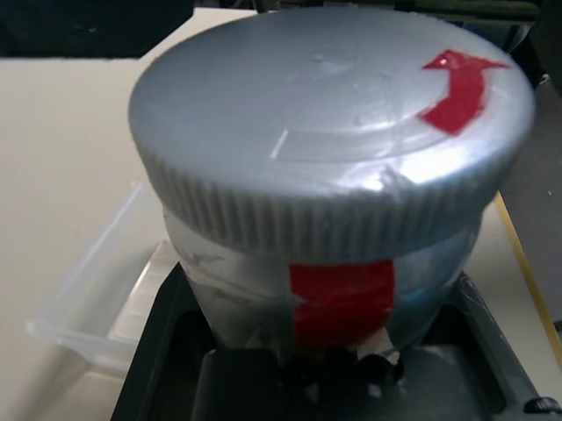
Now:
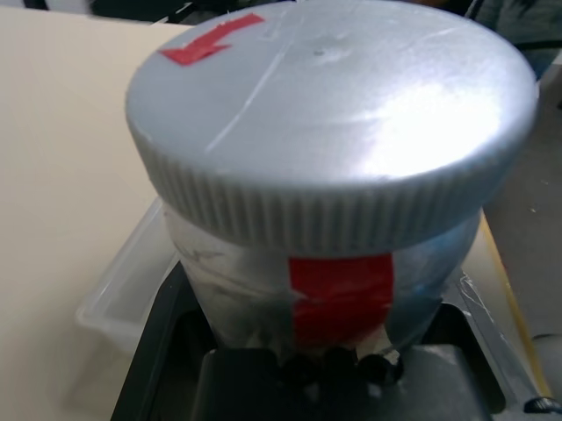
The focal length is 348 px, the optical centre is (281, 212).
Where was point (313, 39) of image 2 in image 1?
moved
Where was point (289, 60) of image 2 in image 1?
moved
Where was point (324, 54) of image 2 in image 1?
moved
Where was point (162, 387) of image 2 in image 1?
on the gripper
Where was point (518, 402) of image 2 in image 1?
on the gripper
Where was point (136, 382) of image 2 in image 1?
on the gripper
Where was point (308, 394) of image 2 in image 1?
on the gripper
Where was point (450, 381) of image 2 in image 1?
on the gripper
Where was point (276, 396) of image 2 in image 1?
on the gripper
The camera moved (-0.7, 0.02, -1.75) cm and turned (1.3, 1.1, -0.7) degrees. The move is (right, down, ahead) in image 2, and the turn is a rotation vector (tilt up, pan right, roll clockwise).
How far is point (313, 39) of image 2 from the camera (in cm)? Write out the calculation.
Same point in image 1: it moved, so can't triangulate
Estimated depth ~ 6.5 cm
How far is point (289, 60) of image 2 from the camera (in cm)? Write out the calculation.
Same point in image 1: it moved, so can't triangulate
Estimated depth ~ 6.1 cm
